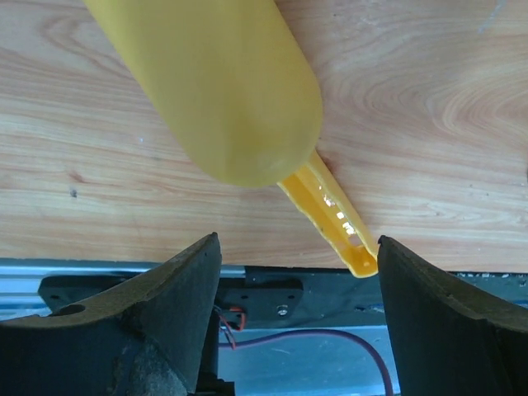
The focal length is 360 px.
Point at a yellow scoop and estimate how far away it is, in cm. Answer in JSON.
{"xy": [211, 54], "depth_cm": 11.1}
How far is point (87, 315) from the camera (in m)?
0.069
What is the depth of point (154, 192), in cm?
20.2
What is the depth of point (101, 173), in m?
0.186
